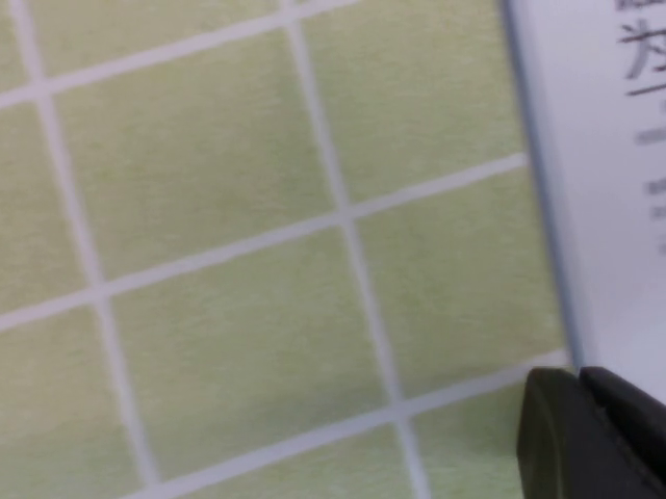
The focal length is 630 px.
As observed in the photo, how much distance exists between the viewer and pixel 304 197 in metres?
0.136

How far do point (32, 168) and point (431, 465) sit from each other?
0.106 meters

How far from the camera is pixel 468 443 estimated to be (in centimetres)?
13.6

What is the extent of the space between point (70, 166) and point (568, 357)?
0.114 metres

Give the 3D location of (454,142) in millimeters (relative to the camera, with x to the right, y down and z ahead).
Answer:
(27, -25, 138)

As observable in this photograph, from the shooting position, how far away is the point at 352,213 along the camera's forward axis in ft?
0.446

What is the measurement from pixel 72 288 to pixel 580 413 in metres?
0.101

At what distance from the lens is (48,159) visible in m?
0.135

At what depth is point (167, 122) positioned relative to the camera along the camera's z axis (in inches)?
5.32

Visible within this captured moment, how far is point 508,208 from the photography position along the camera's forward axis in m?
0.137

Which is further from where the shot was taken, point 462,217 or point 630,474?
point 462,217

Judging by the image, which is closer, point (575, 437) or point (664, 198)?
point (575, 437)

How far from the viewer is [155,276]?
134 mm

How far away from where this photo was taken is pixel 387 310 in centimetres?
13.6

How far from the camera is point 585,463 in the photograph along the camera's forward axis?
0.260 feet

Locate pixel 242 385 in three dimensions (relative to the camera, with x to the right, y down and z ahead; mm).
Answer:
(-18, 27, 135)

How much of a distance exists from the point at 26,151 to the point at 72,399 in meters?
0.054

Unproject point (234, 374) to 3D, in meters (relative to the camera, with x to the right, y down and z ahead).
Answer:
(-0.020, 0.025, 0.135)

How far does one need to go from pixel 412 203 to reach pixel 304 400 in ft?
0.160

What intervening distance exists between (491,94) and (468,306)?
0.154 feet
